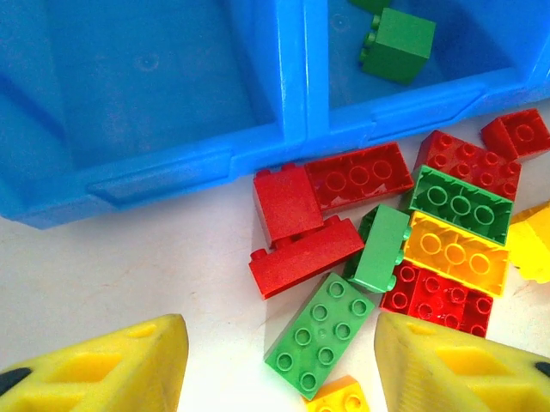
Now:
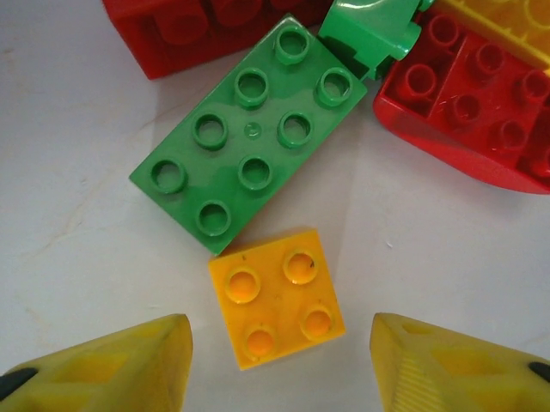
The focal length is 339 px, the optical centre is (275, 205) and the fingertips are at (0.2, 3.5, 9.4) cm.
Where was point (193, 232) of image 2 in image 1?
[299, 389]
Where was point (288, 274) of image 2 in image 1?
[347, 408]
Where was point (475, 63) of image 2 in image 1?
[425, 288]
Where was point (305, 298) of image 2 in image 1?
out of view
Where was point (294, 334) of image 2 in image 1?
out of view
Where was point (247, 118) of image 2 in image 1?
[319, 326]
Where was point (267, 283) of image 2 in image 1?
out of view
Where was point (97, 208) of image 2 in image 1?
[239, 373]
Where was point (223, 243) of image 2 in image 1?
[313, 393]
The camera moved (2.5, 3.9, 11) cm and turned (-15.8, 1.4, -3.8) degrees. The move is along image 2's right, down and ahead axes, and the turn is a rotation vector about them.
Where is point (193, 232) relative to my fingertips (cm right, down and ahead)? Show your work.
Same point in image 1: (299, 389)
Lens distortion: small
With the camera's turn undone = (299, 389) rotated by (15.8, -1.4, 3.8) degrees = (281, 282)
Shift in x = 281 - 193 = 88 px
Pixels from centre = 281 - 275 = 6 px
Depth = (focal length * move right - pixels from centre * move ahead) / shift = (339 * 2.5 - 6 * 11) / 88 = (847.5 - 66) / 88 = 781.5 / 88 = 8.9 cm
Right of the camera = (x - centre x) * depth / focal length = (193 - 275) * 8.9 / 339 = -2.2 cm
Down from the camera = (y - centre y) * depth / focal length = (232 - 205) * 8.9 / 339 = 0.7 cm
Offset = (right, down, depth) - fingertips = (-2.2, 0.7, 8.9) - (0.2, 3.5, 9.4) = (-2.4, -2.8, -0.5) cm
Is that point where the fingertips would close? no
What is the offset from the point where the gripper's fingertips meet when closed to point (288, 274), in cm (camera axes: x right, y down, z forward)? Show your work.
Same point in image 1: (347, 408)
Lens distortion: small, but there's too little parallax to triangulate reliably
Depth by eye ~ 8.9 cm
Right of the camera = (x - centre x) * depth / focal length = (288 - 275) * 8.9 / 339 = 0.3 cm
Down from the camera = (y - centre y) * depth / focal length = (274 - 205) * 8.9 / 339 = 1.8 cm
Offset = (right, down, depth) - fingertips = (0.3, 1.8, 8.9) - (0.2, 3.5, 9.4) = (0.1, -1.7, -0.5) cm
Is that point where the fingertips would close? maybe
